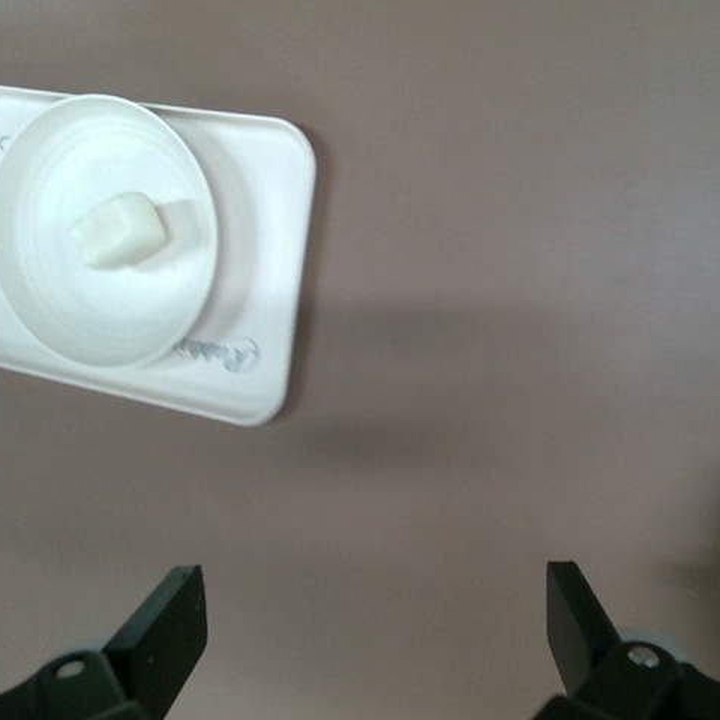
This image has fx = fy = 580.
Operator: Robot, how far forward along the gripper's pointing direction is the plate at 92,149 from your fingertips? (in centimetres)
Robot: 29.8
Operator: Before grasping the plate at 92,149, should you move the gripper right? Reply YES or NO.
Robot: NO.
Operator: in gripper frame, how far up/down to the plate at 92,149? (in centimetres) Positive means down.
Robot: -18.8
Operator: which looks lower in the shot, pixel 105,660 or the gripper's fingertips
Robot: Pixel 105,660.
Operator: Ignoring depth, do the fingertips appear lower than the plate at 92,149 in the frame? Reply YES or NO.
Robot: YES.
